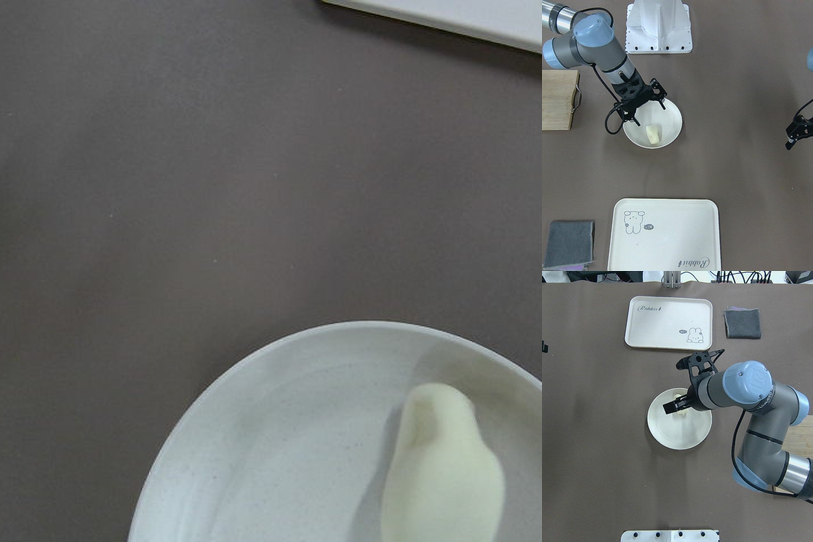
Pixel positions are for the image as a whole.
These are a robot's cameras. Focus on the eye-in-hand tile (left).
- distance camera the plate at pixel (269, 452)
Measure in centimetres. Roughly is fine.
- It's roughly 24 centimetres from the lens.
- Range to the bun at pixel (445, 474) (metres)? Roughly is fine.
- The camera is 0.22 metres from the bun at pixel (445, 474).
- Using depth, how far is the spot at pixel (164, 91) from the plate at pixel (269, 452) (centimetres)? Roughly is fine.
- ~25 centimetres
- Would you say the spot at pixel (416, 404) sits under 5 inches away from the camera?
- No.
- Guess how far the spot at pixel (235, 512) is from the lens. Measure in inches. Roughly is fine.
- I'd estimate 9 inches.
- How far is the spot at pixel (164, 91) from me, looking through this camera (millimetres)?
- Looks like 359 millimetres.
